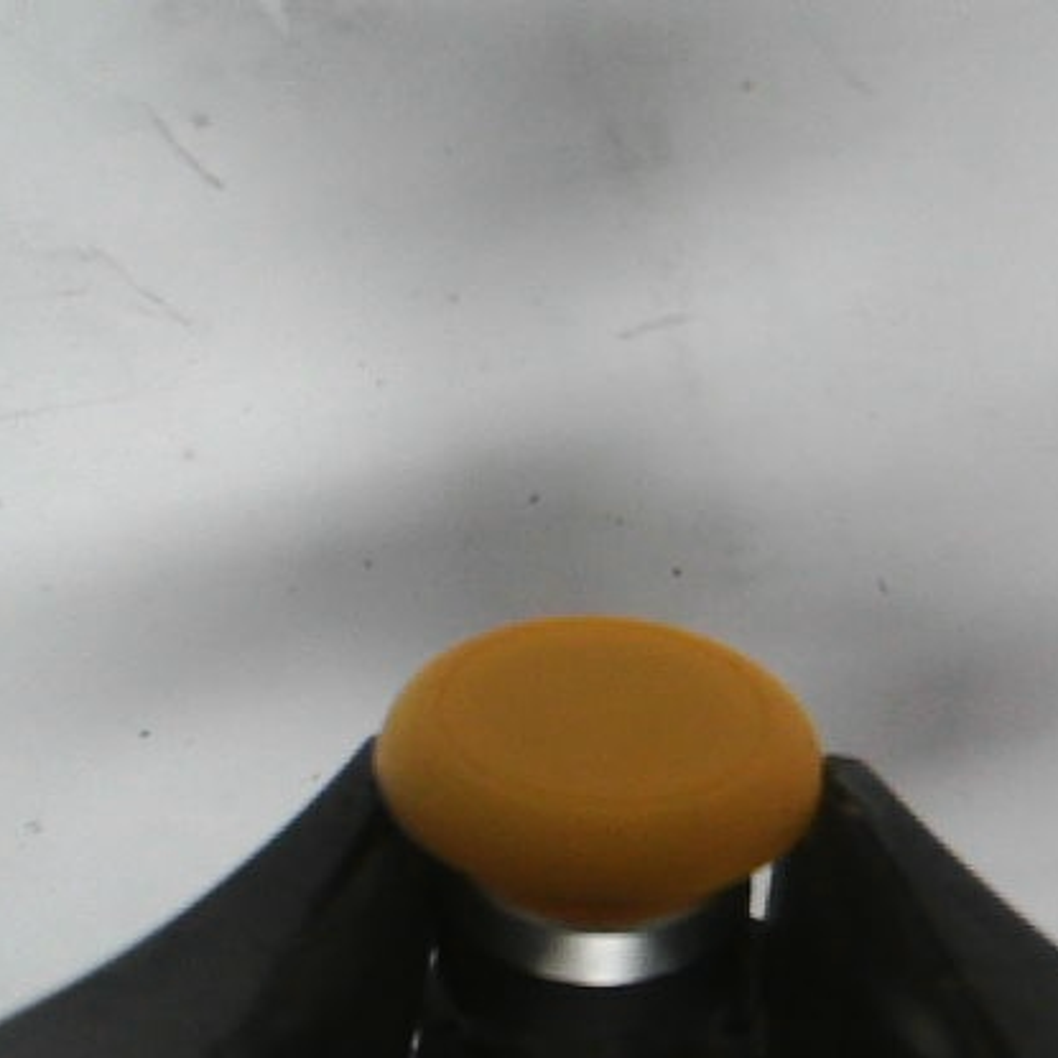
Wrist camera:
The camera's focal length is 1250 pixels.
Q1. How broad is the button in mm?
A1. 38

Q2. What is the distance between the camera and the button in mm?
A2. 104

